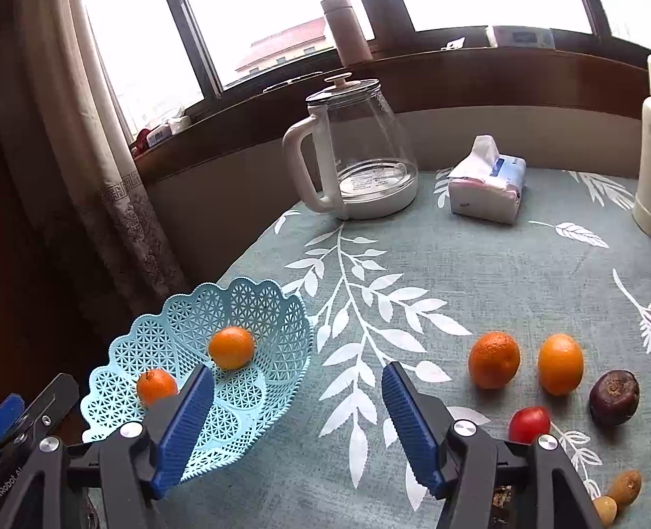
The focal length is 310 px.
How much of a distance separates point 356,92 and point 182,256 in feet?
2.942

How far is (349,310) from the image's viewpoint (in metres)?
0.300

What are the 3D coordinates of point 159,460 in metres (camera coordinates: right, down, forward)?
(-0.043, 0.051, 0.059)

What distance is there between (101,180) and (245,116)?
0.519 meters

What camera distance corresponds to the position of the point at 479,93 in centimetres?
46.6

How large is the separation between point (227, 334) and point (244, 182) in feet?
1.954

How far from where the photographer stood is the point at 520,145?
0.482 m

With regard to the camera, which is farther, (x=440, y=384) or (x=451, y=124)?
(x=451, y=124)

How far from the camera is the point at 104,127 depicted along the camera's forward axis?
691 millimetres

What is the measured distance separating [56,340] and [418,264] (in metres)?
1.680

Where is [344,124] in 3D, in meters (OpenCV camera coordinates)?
(0.029, -0.192, 0.390)

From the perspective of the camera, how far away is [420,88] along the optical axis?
50.8 cm

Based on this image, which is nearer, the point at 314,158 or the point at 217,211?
the point at 314,158

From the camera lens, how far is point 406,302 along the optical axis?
0.286 meters

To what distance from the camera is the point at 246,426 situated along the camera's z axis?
8.35 inches

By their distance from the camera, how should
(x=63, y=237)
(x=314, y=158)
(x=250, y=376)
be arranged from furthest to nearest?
1. (x=63, y=237)
2. (x=314, y=158)
3. (x=250, y=376)

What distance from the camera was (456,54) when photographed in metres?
0.436

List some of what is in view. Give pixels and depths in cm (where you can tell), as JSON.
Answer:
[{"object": "red fruit", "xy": [529, 424], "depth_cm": 13.9}, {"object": "basket", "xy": [251, 428]}, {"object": "dark round fruit", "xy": [613, 397]}]
